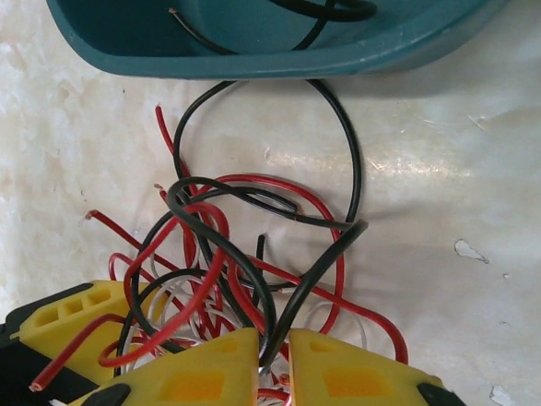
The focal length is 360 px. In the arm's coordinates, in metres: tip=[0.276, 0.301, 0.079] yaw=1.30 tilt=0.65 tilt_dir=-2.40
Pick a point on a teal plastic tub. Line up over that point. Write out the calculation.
Teal plastic tub: pixel (119, 25)
Going straight down, the gripper lands at: (362, 276)
Error right in the image ≈ -0.082 m
Error up in the image ≈ 0.101 m
Image right, in the arm's axes = (cos(yaw), sin(yaw)) = (cos(1.30), sin(1.30)) = (0.267, 0.964)
Image up, in the arm's axes = (-sin(yaw), cos(yaw)) = (-0.964, 0.267)
Move = error right · image right + error up · image up = -0.082 · (0.267, 0.964) + 0.101 · (-0.964, 0.267) = (-0.119, -0.052) m
Goal = tip + move = (0.276, 0.301) + (-0.119, -0.052) = (0.157, 0.249) m
Distance to move = √((-0.119)² + (-0.052)²) = 0.130 m
Lined up before moving (within 0.02 m)? 0.130 ≥ 0.02, so no
